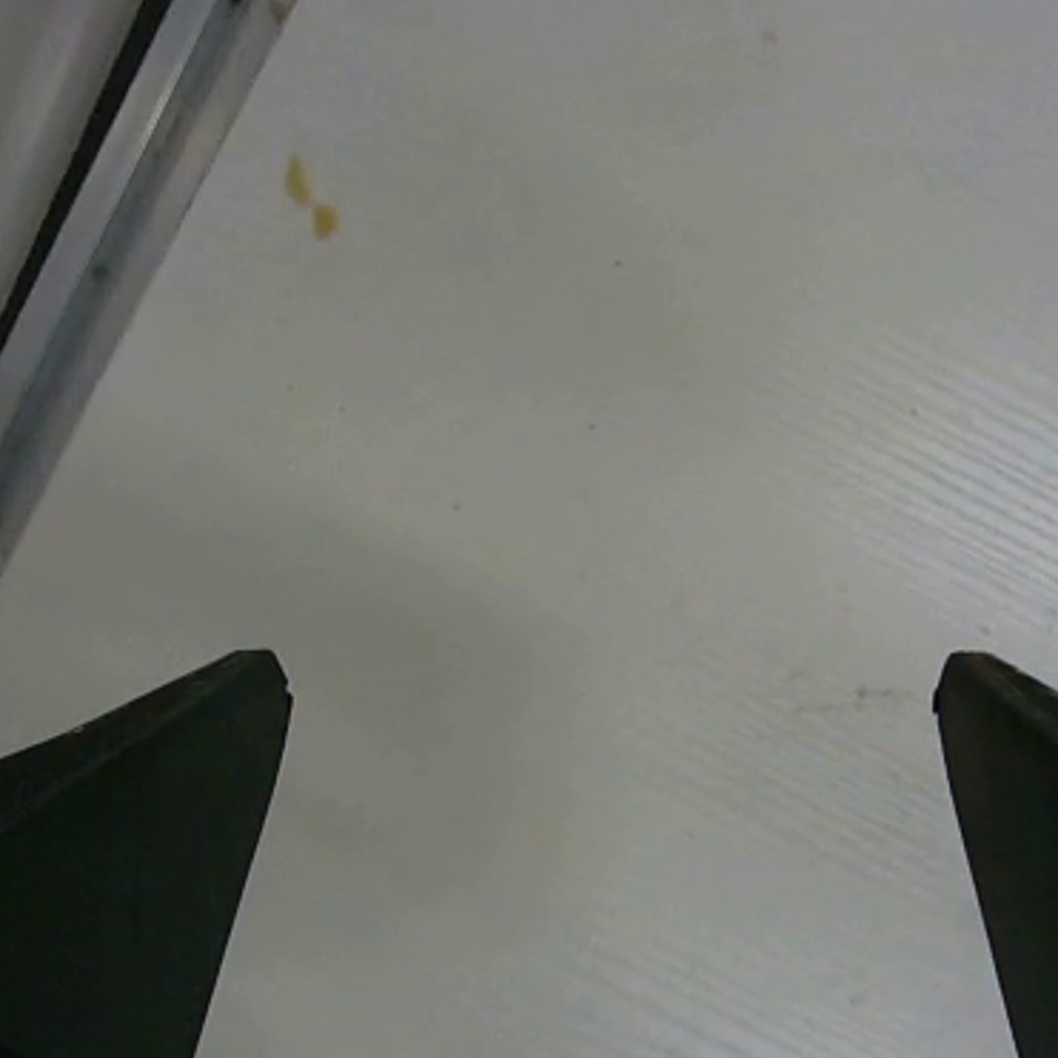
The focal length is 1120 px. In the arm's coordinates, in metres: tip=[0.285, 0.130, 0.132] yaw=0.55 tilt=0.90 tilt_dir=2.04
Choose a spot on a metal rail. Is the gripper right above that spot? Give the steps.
Metal rail: at (95, 255)
Where the gripper would land: (601, 627)
Offset right in the picture ≈ -0.119 m
Offset up in the picture ≈ 0.089 m
Picture right, in the arm's axes = (cos(yaw), sin(yaw)) = (cos(0.55), sin(0.55)) = (0.853, 0.523)
Picture up, in the arm's axes = (-sin(yaw), cos(yaw)) = (-0.523, 0.853)
Move = offset right × picture right + offset up × picture up = -0.119 × (0.853, 0.523) + 0.089 × (-0.523, 0.853) = (-0.148, 0.014) m
Target = tip + move = (0.285, 0.130) + (-0.148, 0.014) = (0.137, 0.144) m
Length of the move = √((-0.148)² + 0.014²) = 0.149 m
Lined up (within 0.02 m)? 0.149 ≥ 0.02, so no
